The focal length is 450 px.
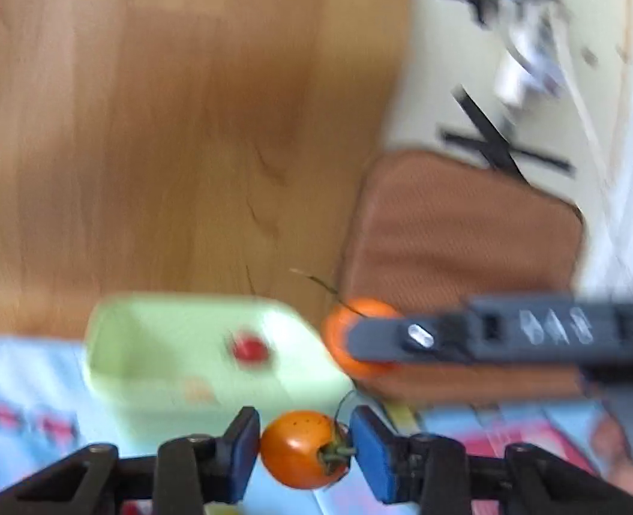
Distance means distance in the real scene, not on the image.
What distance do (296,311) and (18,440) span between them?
0.323 m

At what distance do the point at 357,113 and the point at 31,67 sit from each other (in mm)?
321

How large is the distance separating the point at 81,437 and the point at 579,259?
26.27 inches

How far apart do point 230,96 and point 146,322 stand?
21.7 centimetres

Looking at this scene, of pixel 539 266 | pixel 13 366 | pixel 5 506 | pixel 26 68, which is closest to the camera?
pixel 5 506

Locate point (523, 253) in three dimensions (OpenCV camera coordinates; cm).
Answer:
(26.9, -1.1, 54.0)

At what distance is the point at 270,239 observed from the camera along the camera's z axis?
18.13 inches

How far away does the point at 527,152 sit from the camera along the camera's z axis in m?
0.522

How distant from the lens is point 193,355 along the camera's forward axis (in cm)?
38.1

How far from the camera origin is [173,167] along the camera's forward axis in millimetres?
401

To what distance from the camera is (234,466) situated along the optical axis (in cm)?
10.1

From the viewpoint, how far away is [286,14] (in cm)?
37.8

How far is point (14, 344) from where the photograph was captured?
0.334 meters

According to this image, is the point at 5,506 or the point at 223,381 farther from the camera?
the point at 223,381

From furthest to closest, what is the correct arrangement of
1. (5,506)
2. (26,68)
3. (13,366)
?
(26,68)
(13,366)
(5,506)

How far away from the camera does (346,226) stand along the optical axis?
18.85 inches

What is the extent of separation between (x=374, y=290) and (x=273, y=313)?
134mm

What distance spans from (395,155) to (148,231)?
26.5 centimetres

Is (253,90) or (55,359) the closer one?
(55,359)

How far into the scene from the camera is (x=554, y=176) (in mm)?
551

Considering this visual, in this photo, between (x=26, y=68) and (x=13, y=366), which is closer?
(x=13, y=366)

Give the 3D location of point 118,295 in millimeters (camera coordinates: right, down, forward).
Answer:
(-203, 34, 426)

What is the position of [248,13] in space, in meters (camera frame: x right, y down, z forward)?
(-0.062, -0.229, 0.368)
